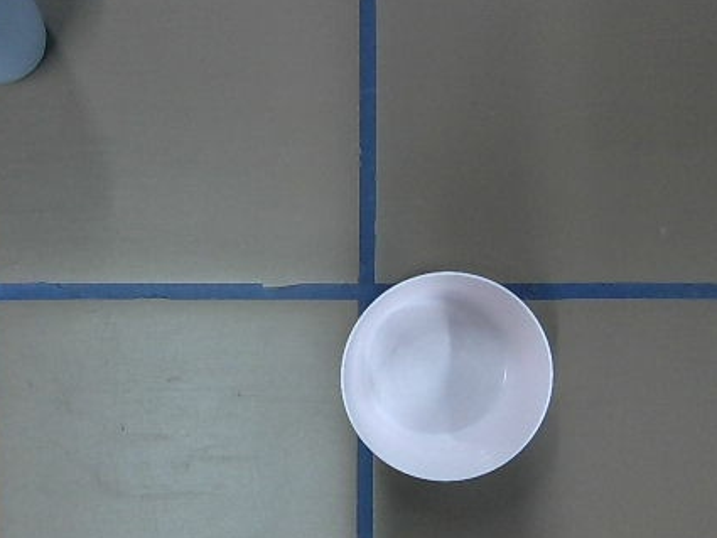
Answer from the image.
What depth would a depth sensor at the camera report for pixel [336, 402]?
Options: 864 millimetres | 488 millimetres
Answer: 488 millimetres
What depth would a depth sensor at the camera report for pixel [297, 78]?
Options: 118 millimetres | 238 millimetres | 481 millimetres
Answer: 481 millimetres
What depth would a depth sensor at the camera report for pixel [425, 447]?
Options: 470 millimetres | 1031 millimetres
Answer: 470 millimetres
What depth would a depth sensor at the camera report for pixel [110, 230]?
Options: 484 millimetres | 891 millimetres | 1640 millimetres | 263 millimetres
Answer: 484 millimetres
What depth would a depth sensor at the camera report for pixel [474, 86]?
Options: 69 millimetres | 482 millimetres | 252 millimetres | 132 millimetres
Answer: 482 millimetres
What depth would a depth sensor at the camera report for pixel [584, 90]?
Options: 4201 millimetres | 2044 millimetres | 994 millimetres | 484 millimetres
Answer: 484 millimetres
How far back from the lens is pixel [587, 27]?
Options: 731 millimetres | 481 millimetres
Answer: 481 millimetres
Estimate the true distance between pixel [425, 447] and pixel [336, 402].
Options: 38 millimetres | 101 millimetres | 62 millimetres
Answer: 62 millimetres
